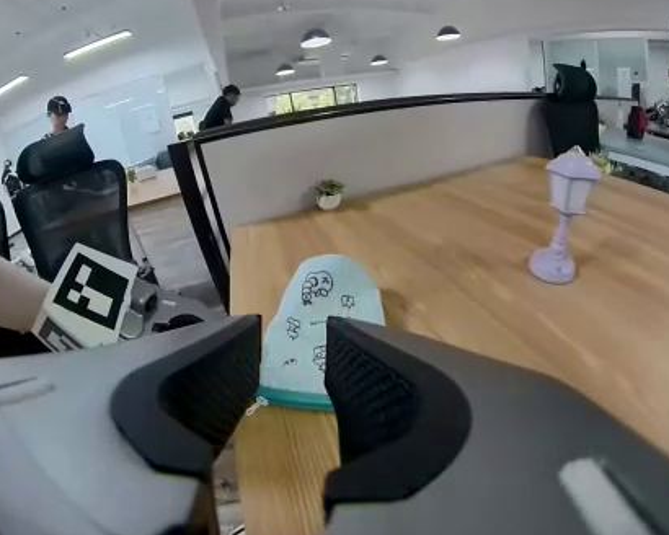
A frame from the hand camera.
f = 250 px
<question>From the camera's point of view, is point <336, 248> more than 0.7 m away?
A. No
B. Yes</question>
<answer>A.</answer>
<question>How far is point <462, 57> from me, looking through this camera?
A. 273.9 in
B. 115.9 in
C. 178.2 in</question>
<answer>C.</answer>
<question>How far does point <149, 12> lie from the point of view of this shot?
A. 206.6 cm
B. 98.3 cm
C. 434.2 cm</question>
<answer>A.</answer>
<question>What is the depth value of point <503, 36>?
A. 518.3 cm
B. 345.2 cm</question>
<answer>B.</answer>
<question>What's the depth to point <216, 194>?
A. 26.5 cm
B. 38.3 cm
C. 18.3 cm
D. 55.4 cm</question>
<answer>D.</answer>
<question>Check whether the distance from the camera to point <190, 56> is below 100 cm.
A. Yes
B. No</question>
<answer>B.</answer>
